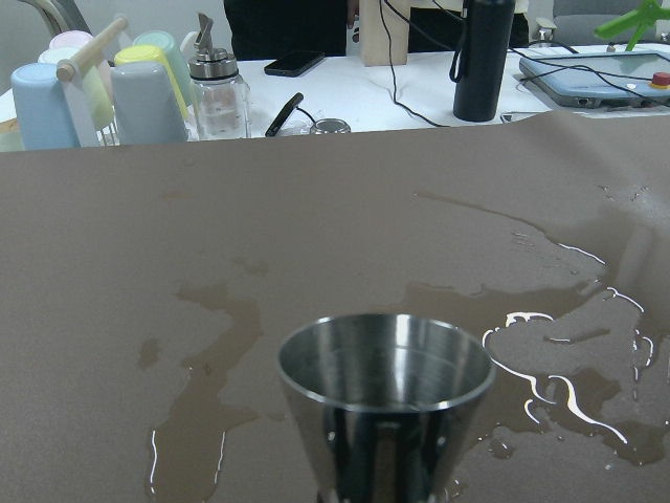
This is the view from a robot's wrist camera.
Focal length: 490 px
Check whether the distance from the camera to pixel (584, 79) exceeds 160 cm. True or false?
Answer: false
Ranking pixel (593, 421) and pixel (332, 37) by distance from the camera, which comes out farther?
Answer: Between pixel (593, 421) and pixel (332, 37), the more distant from the lens is pixel (332, 37).
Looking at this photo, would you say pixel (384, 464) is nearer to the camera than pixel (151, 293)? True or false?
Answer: true
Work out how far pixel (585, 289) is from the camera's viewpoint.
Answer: The range from the camera to pixel (585, 289) is 30.7 cm.
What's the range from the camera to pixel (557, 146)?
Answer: The z-distance from the camera to pixel (557, 146) is 47.1 cm.
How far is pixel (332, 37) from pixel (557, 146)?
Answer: Pixel (557, 146) lies at a distance from pixel (332, 37) of about 98.1 cm.
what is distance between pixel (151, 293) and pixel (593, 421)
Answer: Measured in 3D, the distance from pixel (151, 293) to pixel (593, 421) is 25.8 cm.
